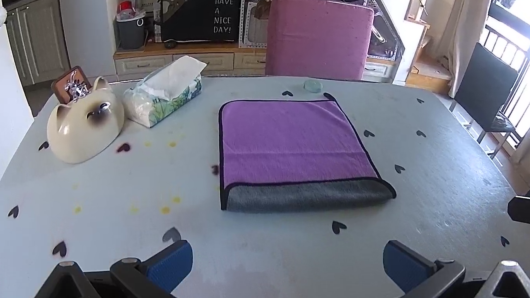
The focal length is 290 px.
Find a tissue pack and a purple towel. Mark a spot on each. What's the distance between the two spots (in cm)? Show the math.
Tissue pack: at (169, 88), depth ≈ 56.3 cm
Purple towel: at (287, 156), depth ≈ 53.9 cm
Offset across the image ≈ 29.5 cm
Depth offset = 56.3 - 53.9 = 2.4 cm
Total distance = √(offset across the image² + depth offset²) = √(29.5² + 2.4²) = 29.6 cm
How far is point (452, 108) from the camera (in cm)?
180.8
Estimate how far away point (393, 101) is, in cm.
77.2
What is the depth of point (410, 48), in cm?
227.6
